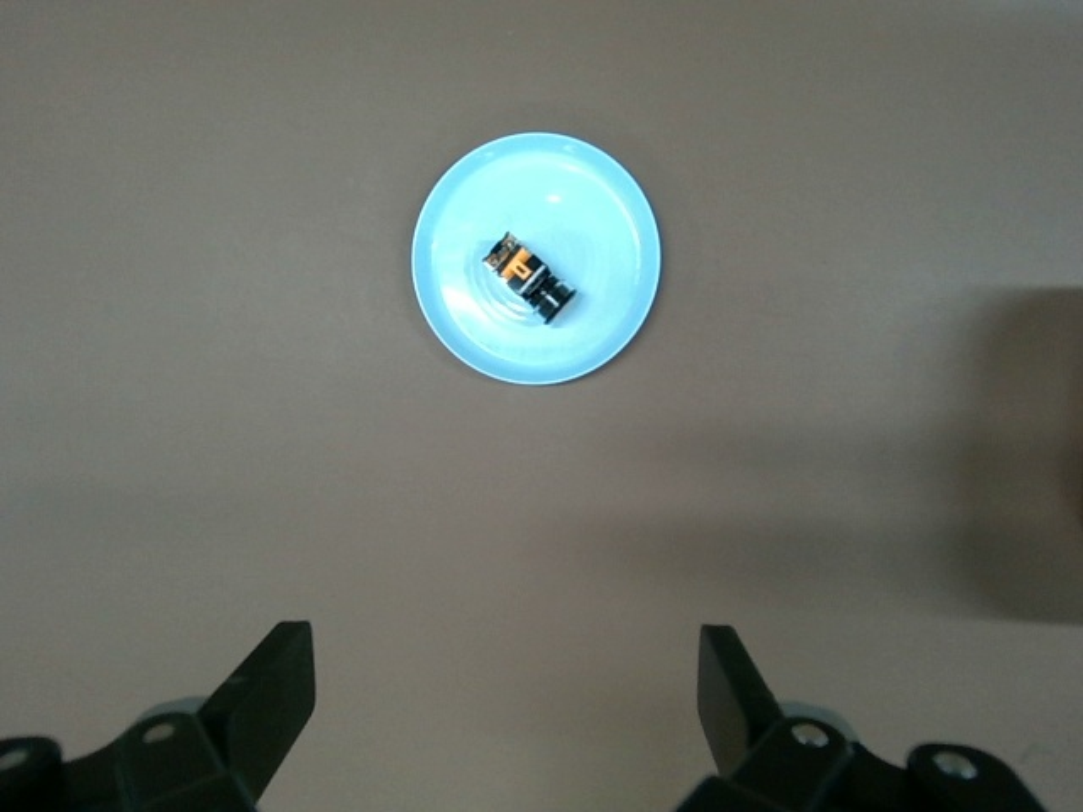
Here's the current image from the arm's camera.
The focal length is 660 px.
Q: Give me the width of the light-blue plate near x=459, y=322, please.
[A] 35.6 centimeters
[B] 9.9 centimeters
[C] 18.7 centimeters
A: [C] 18.7 centimeters
Q: what is distance of the orange switch near x=530, y=281 to the camera
[A] 13.2 centimeters
[B] 7.0 centimeters
[C] 46.9 centimeters
[D] 24.9 centimeters
A: [C] 46.9 centimeters
Q: What distance is there between the orange switch near x=530, y=281 and the light-blue plate near x=459, y=322?
[A] 7.2 centimeters
[B] 14.2 centimeters
[C] 3.6 centimeters
[D] 28.2 centimeters
A: [A] 7.2 centimeters
